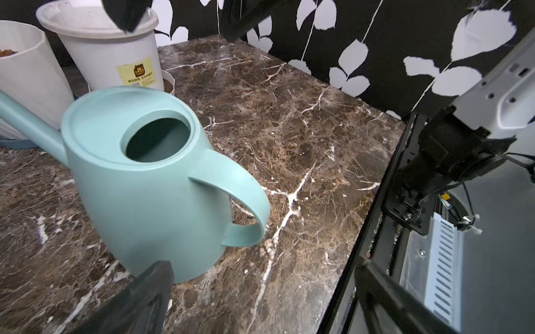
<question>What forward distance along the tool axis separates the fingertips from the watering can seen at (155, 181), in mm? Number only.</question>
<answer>43</answer>
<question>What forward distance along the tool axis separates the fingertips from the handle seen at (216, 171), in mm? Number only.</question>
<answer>63</answer>
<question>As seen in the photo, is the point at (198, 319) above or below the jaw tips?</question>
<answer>below</answer>
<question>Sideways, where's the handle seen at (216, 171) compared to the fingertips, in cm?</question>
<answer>3.6 left</answer>
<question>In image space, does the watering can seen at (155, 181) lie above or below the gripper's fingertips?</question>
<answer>above</answer>
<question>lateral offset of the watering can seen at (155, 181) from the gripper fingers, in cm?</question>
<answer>7.1 left</answer>
